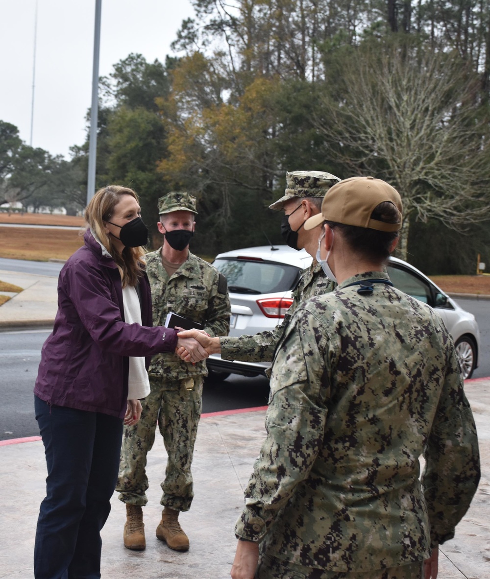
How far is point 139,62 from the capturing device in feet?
161

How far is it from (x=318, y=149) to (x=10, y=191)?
50404 mm

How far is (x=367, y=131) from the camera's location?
92.3ft

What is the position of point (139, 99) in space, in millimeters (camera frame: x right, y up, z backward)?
(-7270, 13072, -47500)

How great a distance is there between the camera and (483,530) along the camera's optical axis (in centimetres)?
436

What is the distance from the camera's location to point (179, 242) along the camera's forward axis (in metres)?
4.19

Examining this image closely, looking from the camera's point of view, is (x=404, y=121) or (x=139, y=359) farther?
(x=404, y=121)

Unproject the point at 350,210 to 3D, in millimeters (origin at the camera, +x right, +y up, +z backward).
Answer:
(290, 216, -1896)

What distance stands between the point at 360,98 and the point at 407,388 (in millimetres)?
27649

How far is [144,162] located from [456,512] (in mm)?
39672

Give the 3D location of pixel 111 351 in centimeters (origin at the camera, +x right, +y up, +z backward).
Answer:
(-56, -26, -289)

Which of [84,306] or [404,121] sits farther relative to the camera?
[404,121]

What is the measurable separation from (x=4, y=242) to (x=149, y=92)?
1405 cm

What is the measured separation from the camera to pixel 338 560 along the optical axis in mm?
1789

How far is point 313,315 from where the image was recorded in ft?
5.95

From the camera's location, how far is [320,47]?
34.2 meters

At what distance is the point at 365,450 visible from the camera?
1828 millimetres

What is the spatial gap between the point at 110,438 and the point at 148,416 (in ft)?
2.82

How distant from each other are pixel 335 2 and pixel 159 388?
135 feet

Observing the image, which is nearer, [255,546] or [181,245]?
[255,546]

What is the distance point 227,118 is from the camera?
111ft

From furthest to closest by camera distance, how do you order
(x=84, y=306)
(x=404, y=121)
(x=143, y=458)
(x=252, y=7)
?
(x=252, y=7) > (x=404, y=121) > (x=143, y=458) > (x=84, y=306)

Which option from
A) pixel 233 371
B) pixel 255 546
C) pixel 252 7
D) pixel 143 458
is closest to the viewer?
pixel 255 546
